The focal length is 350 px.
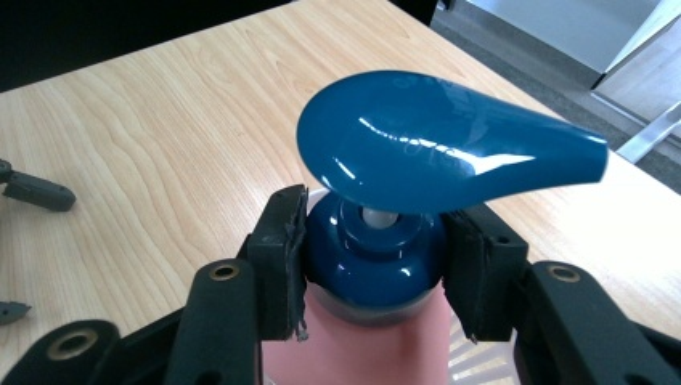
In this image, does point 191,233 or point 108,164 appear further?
point 108,164

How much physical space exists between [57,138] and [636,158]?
61.21 inches

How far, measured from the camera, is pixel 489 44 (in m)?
1.587

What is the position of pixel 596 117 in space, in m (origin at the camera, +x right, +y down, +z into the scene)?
(0.981, -0.288, 1.316)

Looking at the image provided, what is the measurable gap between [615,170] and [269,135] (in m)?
0.333

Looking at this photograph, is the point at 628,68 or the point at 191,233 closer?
the point at 191,233

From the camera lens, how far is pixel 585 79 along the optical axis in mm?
1395

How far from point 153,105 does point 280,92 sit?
0.126m

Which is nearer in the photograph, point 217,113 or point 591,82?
point 217,113

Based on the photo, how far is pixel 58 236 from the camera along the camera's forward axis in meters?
0.262

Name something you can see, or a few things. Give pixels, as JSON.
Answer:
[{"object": "pink pump bottle", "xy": [354, 344]}]

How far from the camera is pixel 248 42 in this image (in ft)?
1.350

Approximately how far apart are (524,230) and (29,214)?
396 mm

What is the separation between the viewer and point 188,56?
0.392m

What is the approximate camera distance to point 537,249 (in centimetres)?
27.7

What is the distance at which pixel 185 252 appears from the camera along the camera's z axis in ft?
0.851

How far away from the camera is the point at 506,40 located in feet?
5.165

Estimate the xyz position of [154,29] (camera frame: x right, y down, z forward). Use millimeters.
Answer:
(-563, -502, 1059)
